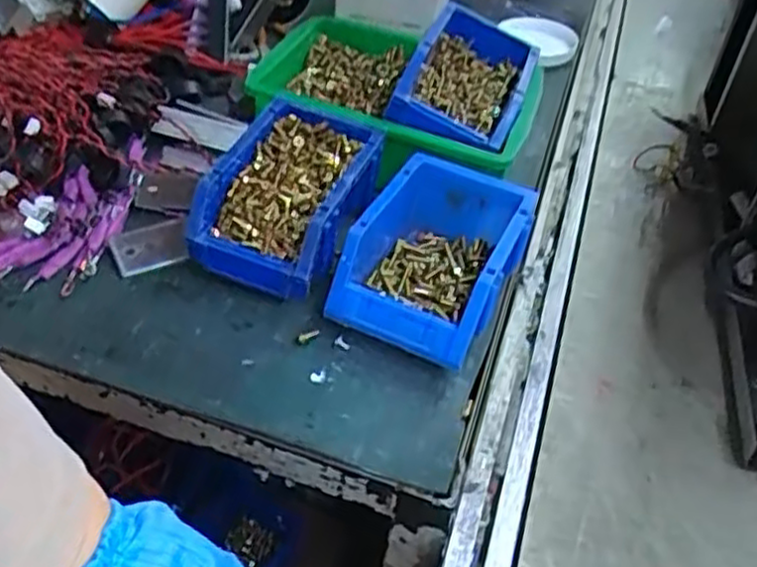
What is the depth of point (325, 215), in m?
0.565
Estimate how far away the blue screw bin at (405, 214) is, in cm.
56.7
